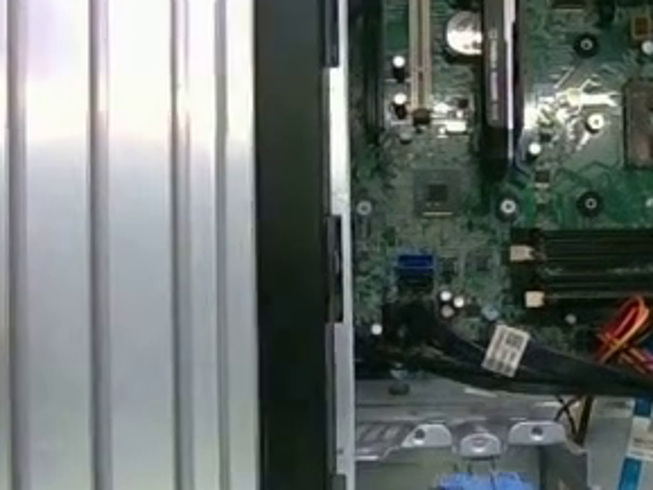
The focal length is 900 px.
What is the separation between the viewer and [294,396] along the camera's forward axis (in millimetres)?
259

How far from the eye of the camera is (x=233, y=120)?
45.6 cm

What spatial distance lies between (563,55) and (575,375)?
16.6cm

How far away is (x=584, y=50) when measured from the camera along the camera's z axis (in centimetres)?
42.1

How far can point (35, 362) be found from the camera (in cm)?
45.2

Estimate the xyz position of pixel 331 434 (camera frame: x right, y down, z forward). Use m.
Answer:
(0.001, 0.055, 0.259)

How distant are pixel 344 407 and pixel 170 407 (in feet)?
0.650

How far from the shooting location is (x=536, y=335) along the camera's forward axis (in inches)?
15.90

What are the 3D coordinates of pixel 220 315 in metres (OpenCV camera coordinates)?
(-0.051, 0.035, 0.446)

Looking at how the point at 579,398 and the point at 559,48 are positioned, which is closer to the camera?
the point at 579,398

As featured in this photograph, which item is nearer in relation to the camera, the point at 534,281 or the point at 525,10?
the point at 534,281

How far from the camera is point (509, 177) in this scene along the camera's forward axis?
418 mm

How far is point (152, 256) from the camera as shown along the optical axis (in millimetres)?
451

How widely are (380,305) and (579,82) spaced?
14.3 centimetres

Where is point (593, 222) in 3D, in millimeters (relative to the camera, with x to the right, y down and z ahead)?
(125, -11, 411)

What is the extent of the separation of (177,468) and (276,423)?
0.649ft

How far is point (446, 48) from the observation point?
42.4 cm

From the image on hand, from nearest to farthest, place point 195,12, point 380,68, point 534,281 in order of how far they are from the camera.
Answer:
point 534,281 → point 380,68 → point 195,12

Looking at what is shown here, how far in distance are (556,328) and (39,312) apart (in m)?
0.249

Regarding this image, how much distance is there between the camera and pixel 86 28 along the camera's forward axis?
18.40 inches

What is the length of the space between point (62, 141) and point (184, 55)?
7.2 cm

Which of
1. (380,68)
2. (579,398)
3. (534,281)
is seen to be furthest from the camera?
(380,68)
